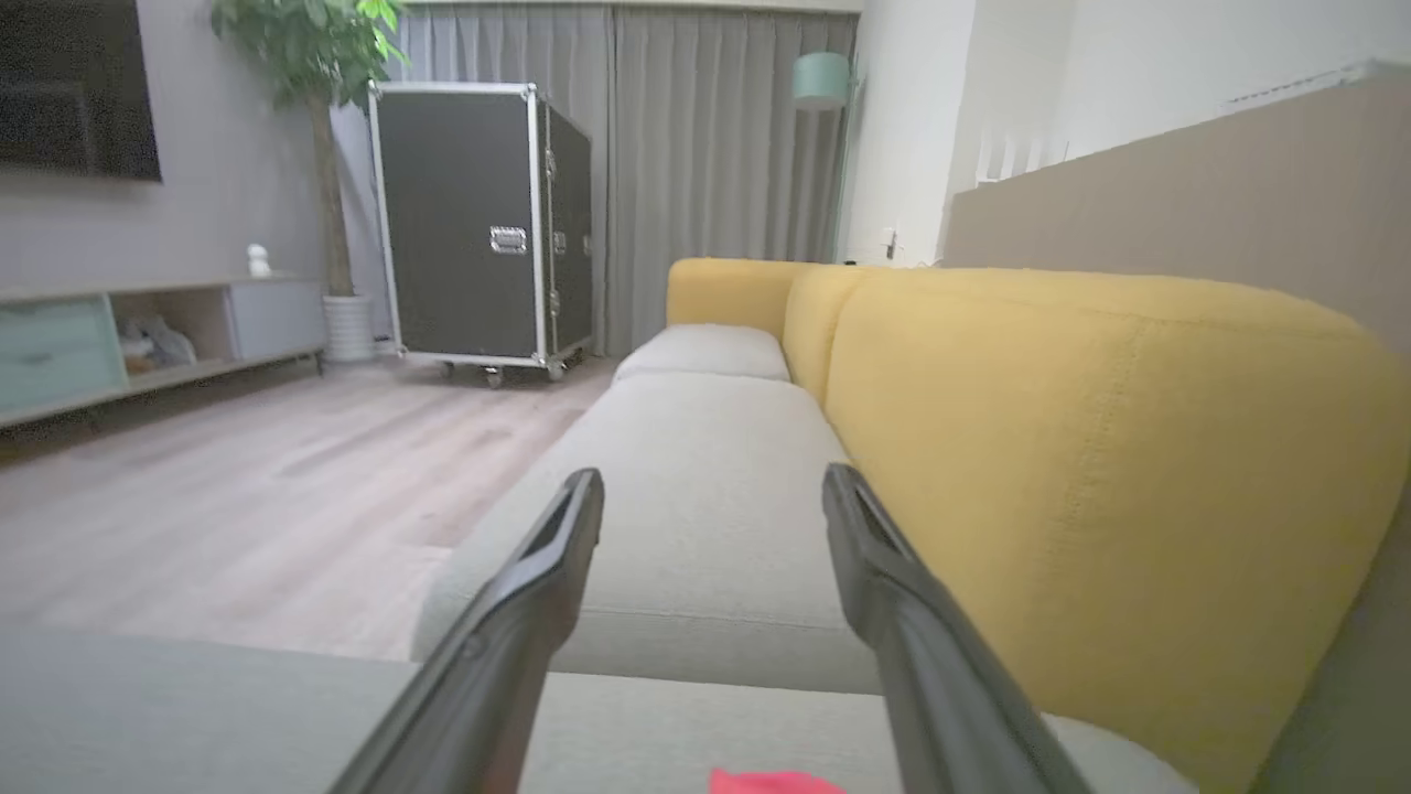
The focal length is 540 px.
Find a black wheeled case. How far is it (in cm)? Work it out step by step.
Pixel: (473, 227)
Endpoints: (480, 84), (486, 372)
Size in pixels = √((486 − 480)² + (372 − 84)²) = 288 px
Physical size ≈ 117.5 cm
Depth = focal length × physical size / size in pixels = 540 × 117.5 / 288 = 220.3 cm
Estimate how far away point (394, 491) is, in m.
1.489
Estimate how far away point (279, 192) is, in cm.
263.2
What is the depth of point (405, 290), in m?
2.416
